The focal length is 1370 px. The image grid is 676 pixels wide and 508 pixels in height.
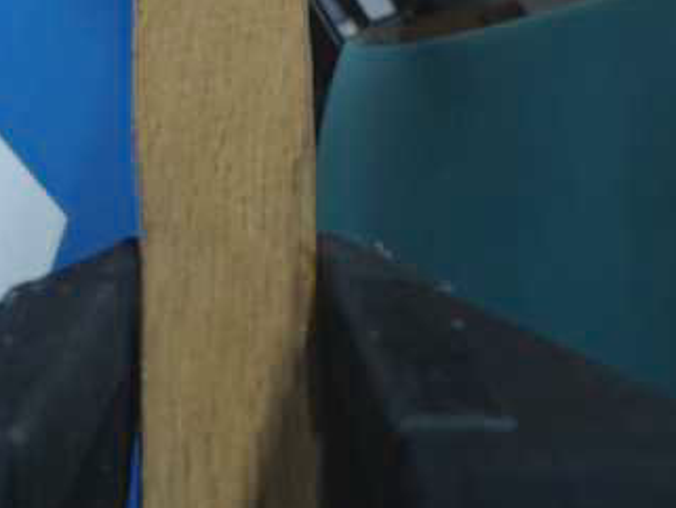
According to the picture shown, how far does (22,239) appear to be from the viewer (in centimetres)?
51.5

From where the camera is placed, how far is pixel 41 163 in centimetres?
54.6

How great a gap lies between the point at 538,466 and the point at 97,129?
0.535 m

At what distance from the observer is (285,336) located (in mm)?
139

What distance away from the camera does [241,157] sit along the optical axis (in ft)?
0.478

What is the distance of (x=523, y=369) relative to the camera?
9.5cm

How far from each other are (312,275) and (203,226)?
0.042 feet

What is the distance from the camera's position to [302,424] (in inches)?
5.36

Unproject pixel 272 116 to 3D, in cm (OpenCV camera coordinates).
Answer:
(-0.7, -1.5, 14.7)

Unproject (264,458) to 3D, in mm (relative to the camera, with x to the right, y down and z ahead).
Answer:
(-7, 20, 135)

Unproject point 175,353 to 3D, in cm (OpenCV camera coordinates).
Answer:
(-1.7, 1.0, 13.9)

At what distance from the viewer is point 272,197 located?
14.4 centimetres

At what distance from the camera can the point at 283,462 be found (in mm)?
135

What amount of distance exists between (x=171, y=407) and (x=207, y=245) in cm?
1.7

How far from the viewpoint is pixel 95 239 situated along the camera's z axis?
0.567m
